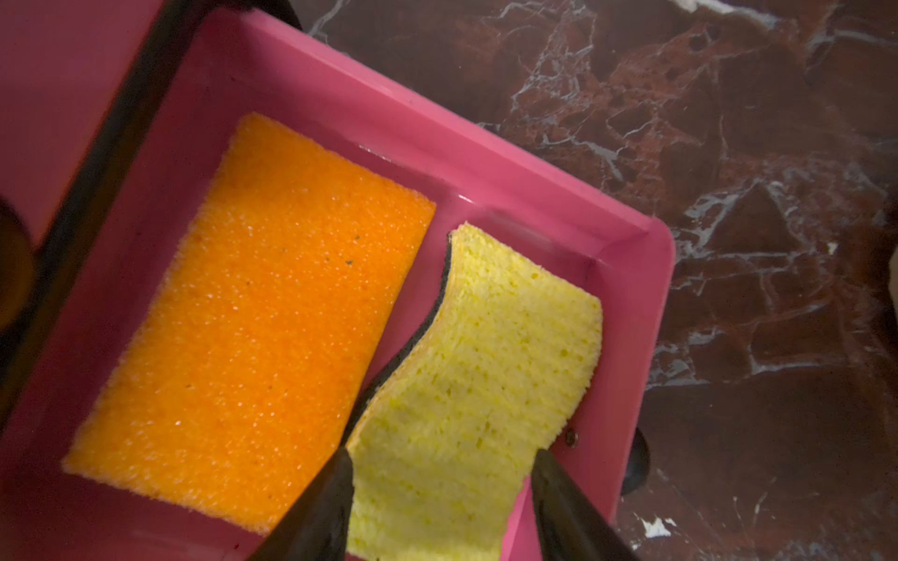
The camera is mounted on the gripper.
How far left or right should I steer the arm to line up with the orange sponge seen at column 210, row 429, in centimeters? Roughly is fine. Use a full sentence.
In the left-right direction, the orange sponge seen at column 210, row 429 is displaced from the claw by 7 cm left.
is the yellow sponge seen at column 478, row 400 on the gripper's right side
Yes
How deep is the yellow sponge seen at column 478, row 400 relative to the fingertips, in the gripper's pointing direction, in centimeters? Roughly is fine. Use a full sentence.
Only counting the approach direction, the yellow sponge seen at column 478, row 400 is forward of the fingertip plane by 2 cm.
